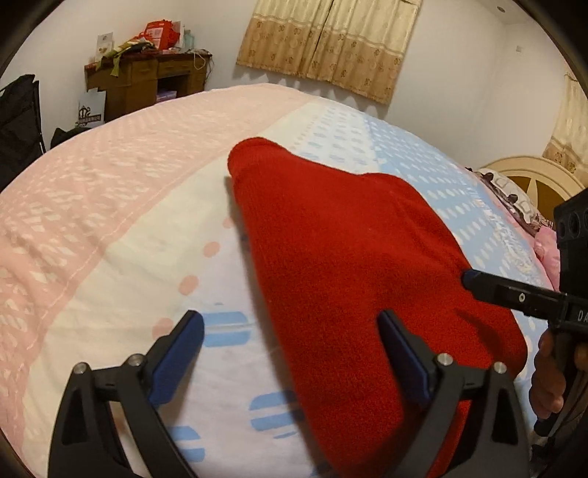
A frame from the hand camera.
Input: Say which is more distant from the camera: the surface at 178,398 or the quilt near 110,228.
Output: the quilt near 110,228
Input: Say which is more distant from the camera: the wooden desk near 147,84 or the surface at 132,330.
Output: the wooden desk near 147,84
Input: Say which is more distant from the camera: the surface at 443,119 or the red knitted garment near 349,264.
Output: the surface at 443,119
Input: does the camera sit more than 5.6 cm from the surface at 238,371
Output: yes
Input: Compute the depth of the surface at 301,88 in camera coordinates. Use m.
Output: 1.723 m
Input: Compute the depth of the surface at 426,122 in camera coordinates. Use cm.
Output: 162.0 cm
